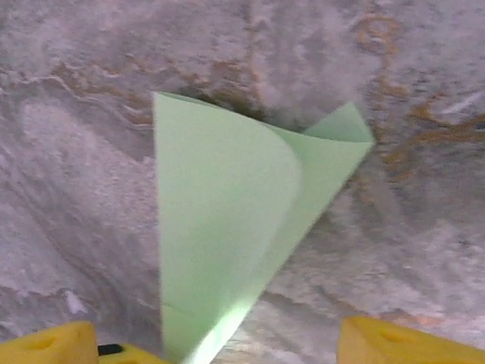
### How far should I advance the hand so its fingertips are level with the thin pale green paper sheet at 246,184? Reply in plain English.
Around 3 inches forward.

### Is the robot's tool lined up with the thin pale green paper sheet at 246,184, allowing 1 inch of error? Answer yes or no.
yes

